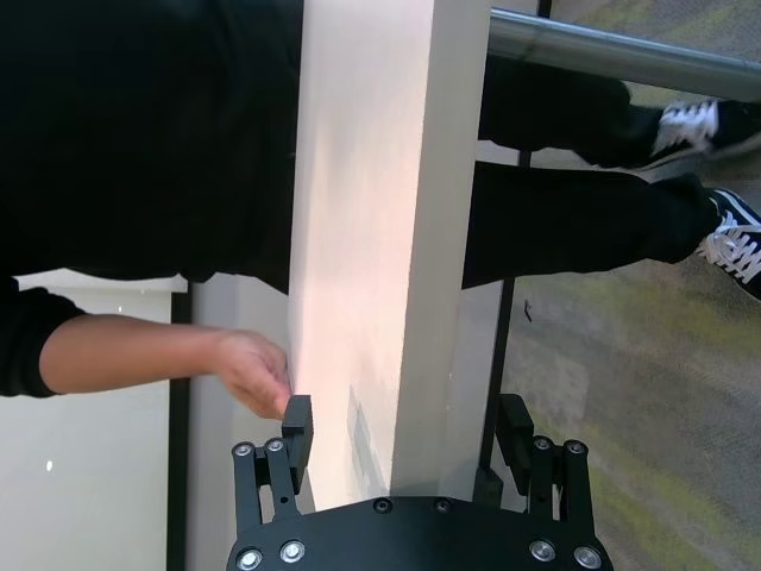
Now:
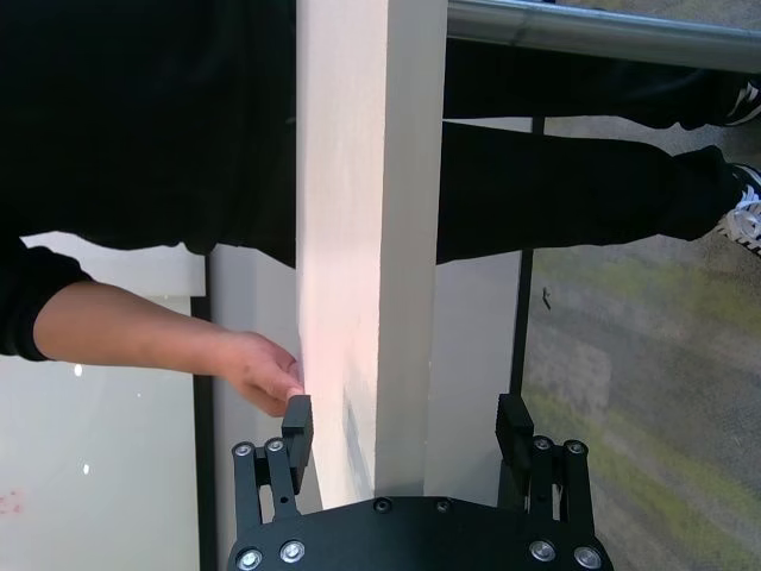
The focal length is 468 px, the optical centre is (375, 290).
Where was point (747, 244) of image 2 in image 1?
[724, 267]
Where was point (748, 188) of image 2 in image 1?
[727, 213]
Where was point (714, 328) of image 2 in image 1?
[689, 347]
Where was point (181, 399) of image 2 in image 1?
[155, 397]
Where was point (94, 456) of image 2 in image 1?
[60, 457]
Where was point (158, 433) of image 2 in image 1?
[130, 431]
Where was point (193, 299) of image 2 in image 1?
[174, 294]
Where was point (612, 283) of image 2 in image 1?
[593, 298]
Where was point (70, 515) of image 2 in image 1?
[32, 514]
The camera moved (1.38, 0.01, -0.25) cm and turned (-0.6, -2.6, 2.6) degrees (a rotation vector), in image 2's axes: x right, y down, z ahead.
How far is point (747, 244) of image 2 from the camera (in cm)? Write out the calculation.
Match in image 1: (724, 267)
Lens distortion: small
Corrected for the turn = (724, 267) rotated by (0.6, 2.6, -2.6) degrees = (757, 244)
Shift in x = 757 − 747 = 10 px
Pixels from centre = 757 − 375 = 382 px
Depth = (focal length × move right − pixels from centre × move ahead) / shift = (468 × 1.38 − 382 × (-0.25)) / 10 = (645.84 − (-95.5)) / 10 = 741.34 / 10 = 74.1 cm
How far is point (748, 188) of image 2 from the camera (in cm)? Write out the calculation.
Match in image 1: (727, 213)
Lens distortion: small
Corrected for the turn = (727, 213) rotated by (0.6, 2.6, -2.6) degrees = (758, 188)
Shift in x = 758 − 748 = 10 px
Pixels from centre = 758 − 375 = 383 px
Depth = (focal length × move right − pixels from centre × move ahead) / shift = (468 × 1.38 − 383 × (-0.25)) / 10 = (645.84 − (-95.75)) / 10 = 741.59 / 10 = 74.2 cm
